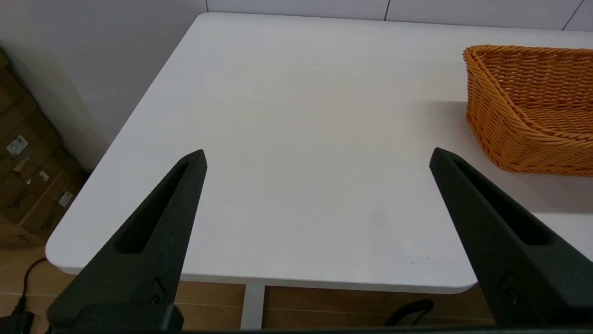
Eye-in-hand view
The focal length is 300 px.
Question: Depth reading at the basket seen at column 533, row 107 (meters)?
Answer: About 0.464m

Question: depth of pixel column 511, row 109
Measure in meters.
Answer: About 0.313m

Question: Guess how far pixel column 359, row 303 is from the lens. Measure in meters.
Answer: About 0.888m

